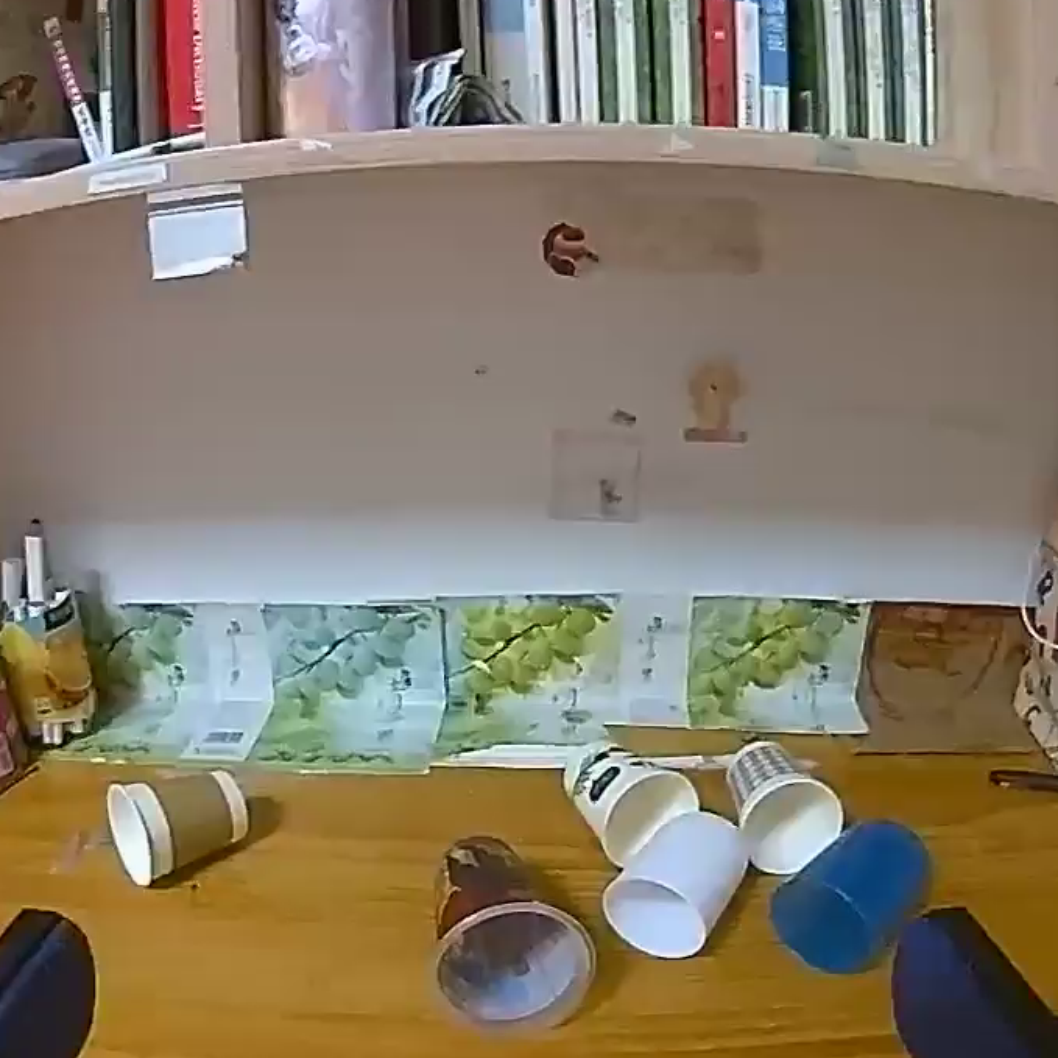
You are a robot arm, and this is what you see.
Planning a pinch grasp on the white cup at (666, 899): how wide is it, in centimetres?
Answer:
~6.2 cm.
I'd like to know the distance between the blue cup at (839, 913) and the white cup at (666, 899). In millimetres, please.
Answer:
~103 mm.
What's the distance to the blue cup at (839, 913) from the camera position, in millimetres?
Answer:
~510 mm.
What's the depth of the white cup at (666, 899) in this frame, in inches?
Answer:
~21.4 in.
